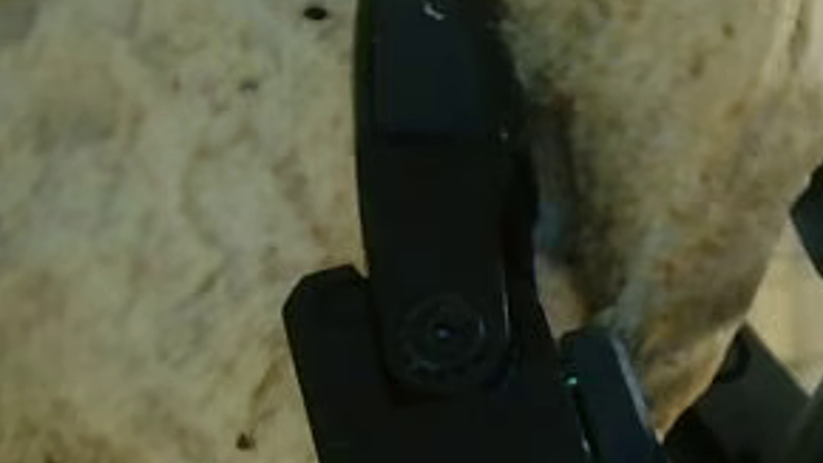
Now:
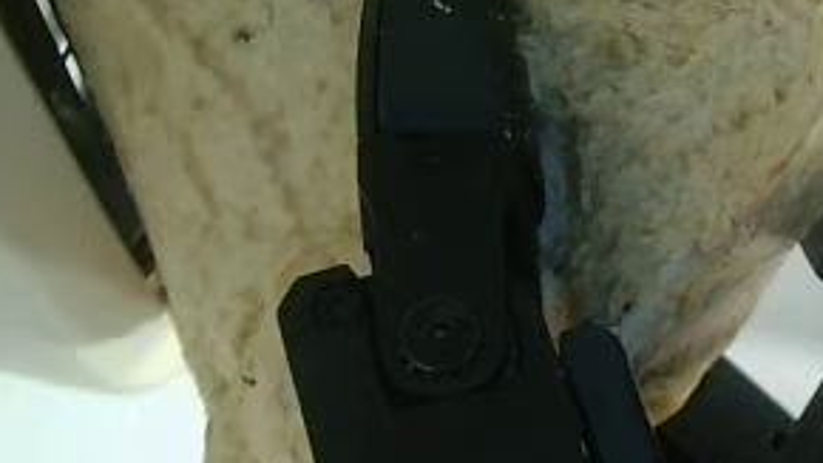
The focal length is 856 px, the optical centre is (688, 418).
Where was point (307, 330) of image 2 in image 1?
on the gripper
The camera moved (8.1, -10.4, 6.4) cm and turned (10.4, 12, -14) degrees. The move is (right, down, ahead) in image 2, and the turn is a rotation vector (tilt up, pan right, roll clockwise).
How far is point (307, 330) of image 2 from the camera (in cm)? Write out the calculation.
Same point in image 1: it moves with the camera, so can't triangulate
Depth ≈ 7.7 cm
